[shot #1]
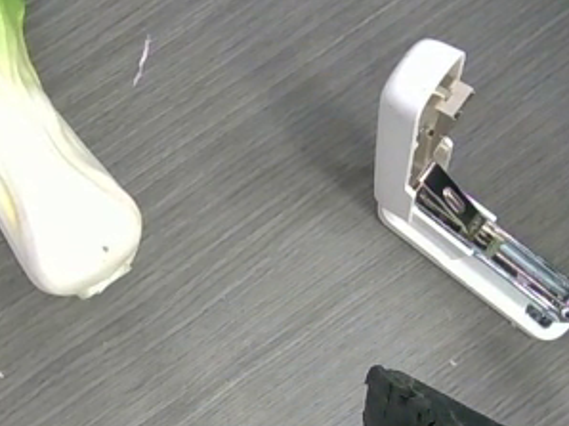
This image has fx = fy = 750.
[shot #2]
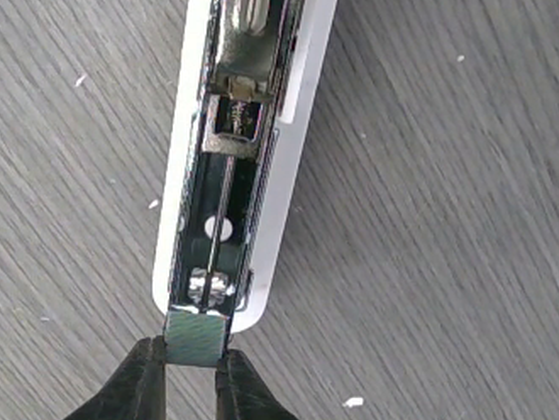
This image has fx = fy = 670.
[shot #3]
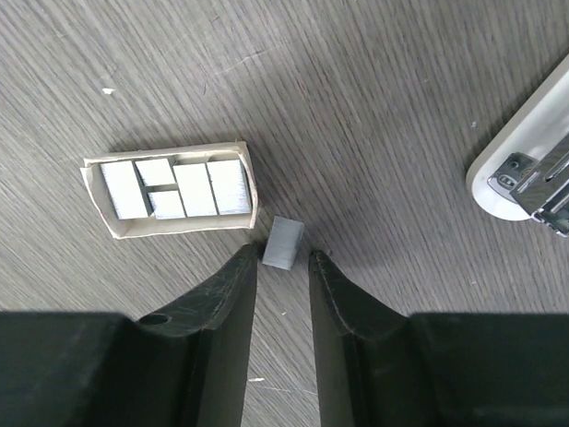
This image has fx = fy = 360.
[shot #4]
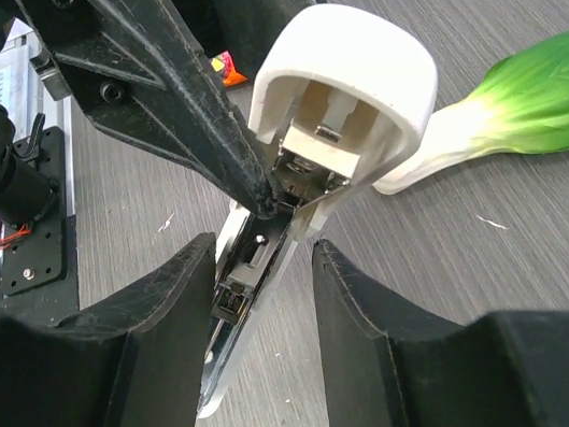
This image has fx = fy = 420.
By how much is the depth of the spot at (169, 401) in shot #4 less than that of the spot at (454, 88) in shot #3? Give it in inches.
1.1 inches
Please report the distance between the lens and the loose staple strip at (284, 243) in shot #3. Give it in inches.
about 5.8 inches
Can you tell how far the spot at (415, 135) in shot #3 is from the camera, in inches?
about 4.8 inches
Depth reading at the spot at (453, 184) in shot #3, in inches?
about 5.1 inches
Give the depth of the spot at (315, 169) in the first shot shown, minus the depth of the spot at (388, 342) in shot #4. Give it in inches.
12.0 inches
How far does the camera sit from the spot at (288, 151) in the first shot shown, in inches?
about 14.2 inches
